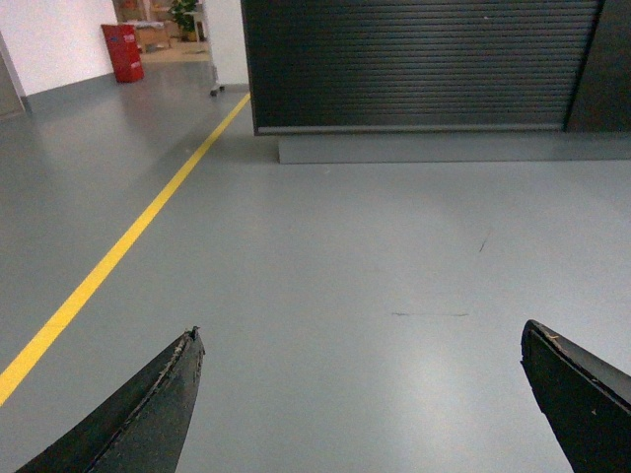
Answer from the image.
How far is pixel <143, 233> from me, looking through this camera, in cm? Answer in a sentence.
The distance between the lens and pixel <143, 233> is 129.1 cm.
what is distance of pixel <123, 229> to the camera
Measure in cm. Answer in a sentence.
The z-distance from the camera to pixel <123, 229> is 131.8 cm.
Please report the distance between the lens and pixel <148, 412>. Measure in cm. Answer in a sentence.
Pixel <148, 412> has a depth from the camera of 7.4 cm.
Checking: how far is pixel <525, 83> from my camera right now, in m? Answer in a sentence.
The z-distance from the camera to pixel <525, 83> is 1.593 m.
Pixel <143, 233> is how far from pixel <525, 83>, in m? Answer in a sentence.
Pixel <525, 83> and pixel <143, 233> sit about 1.568 m from each other.
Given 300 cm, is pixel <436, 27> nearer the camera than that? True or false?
True
